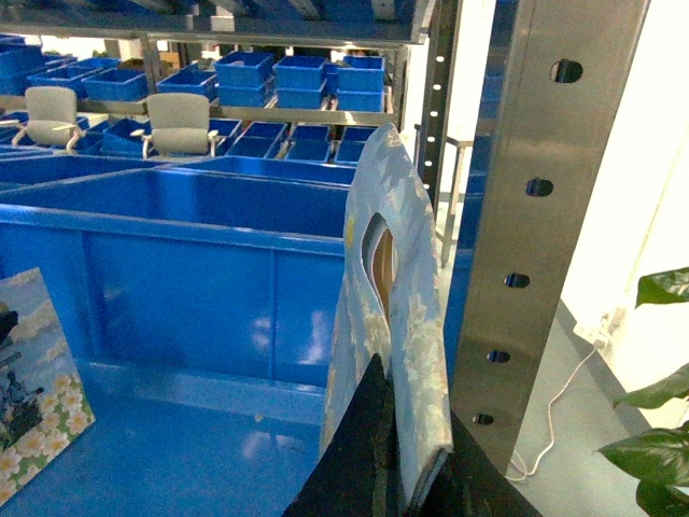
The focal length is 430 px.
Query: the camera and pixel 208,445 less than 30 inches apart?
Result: yes
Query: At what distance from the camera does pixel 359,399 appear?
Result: about 3.0 inches
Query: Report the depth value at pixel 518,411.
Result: about 10.2 inches
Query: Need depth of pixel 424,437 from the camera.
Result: about 2.7 inches
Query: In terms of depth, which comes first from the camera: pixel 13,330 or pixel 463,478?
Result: pixel 463,478
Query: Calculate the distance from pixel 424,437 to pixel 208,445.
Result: about 14.9 inches
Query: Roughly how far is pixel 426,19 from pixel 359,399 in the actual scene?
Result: about 33.5 inches
